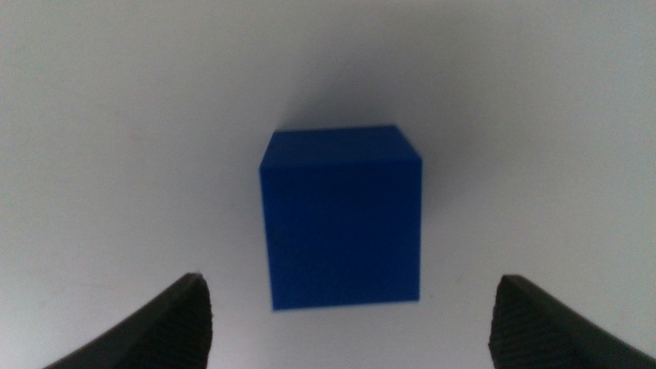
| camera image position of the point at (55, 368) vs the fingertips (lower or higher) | lower |
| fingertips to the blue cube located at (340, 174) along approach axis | 3.0 centimetres |
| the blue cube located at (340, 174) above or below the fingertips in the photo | above |
